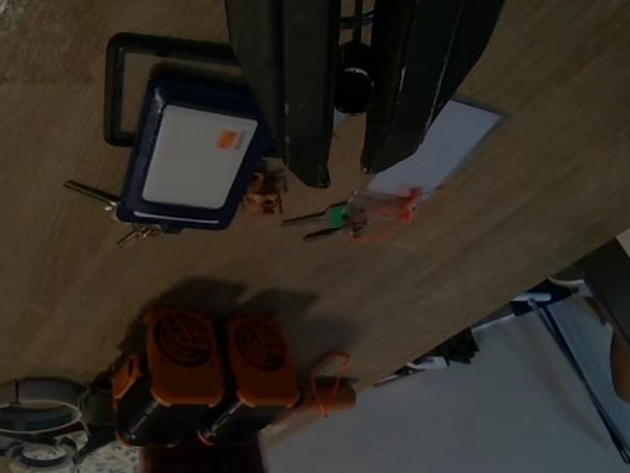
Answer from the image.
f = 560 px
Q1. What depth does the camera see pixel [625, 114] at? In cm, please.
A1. Measured from the camera, pixel [625, 114] is 38.7 centimetres away.

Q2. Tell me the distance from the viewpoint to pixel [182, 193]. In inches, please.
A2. In camera coordinates, pixel [182, 193] has a depth of 12.7 inches.

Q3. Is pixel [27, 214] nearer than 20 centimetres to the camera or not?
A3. No.

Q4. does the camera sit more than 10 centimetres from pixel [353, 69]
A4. No.

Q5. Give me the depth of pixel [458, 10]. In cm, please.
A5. Relative to the camera, pixel [458, 10] sits at a depth of 7.0 centimetres.

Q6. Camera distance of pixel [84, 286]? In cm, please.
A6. The camera is separated from pixel [84, 286] by 40.2 centimetres.

